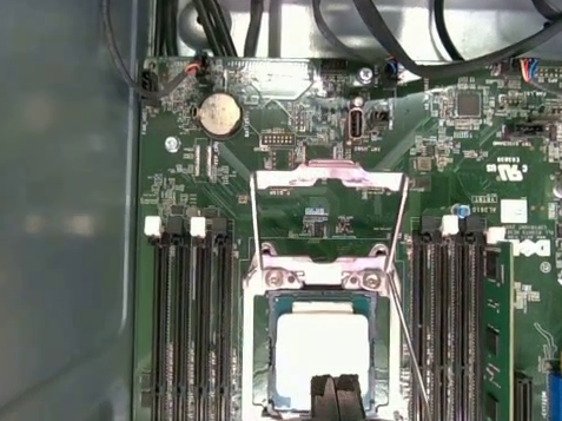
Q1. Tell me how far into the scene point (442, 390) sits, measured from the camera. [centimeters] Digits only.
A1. 22.3

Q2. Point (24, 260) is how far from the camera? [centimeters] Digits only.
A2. 14.5

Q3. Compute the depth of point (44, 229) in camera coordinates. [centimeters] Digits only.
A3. 15.6

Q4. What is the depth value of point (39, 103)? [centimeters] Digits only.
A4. 15.3

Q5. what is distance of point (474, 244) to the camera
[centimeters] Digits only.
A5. 22.0

